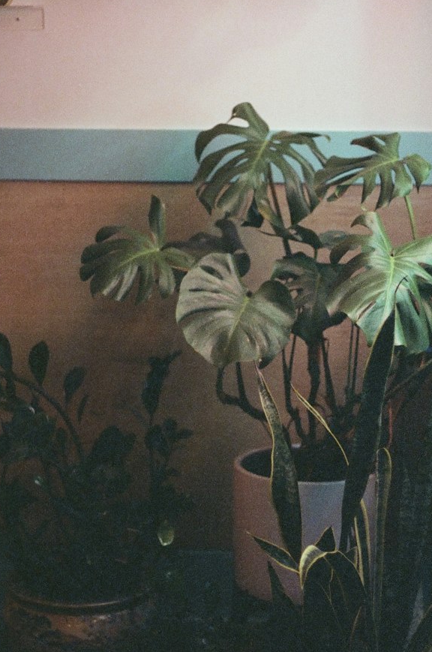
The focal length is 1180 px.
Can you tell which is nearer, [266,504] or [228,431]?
[266,504]

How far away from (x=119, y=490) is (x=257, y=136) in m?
0.93

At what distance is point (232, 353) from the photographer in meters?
2.22

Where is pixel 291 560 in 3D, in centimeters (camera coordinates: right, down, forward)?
(15, 47, 234)

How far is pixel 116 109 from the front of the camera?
315 centimetres

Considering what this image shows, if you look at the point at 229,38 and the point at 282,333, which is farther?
the point at 229,38

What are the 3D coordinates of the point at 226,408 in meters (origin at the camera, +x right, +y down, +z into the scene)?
(0.03, 0.23, 3.27)

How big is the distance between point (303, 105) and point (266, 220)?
1.08ft

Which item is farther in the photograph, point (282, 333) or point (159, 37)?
point (159, 37)

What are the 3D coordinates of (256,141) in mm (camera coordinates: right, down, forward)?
(95, -437, 2777)

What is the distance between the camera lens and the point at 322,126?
3127 mm

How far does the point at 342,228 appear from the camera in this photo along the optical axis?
3.19m

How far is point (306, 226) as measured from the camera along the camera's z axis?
3169 mm

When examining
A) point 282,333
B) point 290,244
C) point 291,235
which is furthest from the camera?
point 290,244

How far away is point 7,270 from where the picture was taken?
3258 mm

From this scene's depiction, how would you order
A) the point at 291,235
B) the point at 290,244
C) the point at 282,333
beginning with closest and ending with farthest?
1. the point at 282,333
2. the point at 291,235
3. the point at 290,244

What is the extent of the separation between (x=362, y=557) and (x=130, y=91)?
1.44 m

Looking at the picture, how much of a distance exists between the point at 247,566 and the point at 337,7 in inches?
57.1

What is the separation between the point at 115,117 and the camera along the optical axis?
3155 millimetres

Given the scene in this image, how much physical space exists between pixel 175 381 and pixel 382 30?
1102mm

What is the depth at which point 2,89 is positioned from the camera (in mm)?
3169

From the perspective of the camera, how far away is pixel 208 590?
9.49ft

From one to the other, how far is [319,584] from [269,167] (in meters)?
0.97
